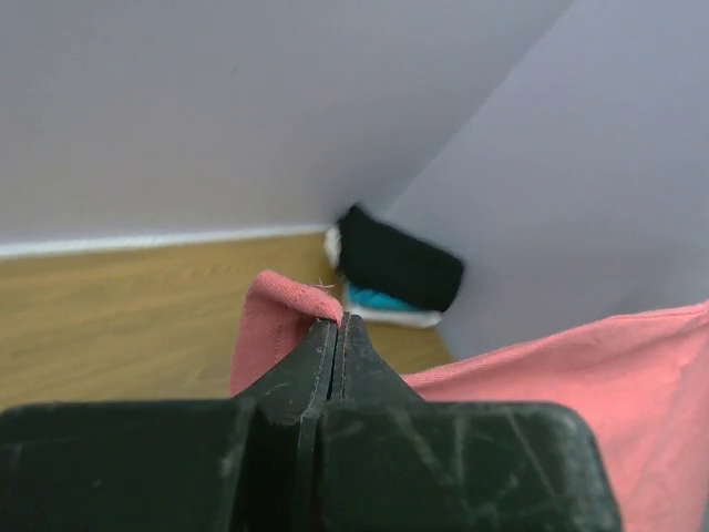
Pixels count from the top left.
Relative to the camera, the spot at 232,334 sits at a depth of 68.1 cm.
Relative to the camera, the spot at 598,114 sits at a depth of 73.9 cm.
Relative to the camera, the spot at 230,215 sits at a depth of 77.0 cm.
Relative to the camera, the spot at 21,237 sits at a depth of 56.8 cm.
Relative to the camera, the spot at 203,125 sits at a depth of 56.4 cm.
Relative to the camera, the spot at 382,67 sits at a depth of 63.8 cm.
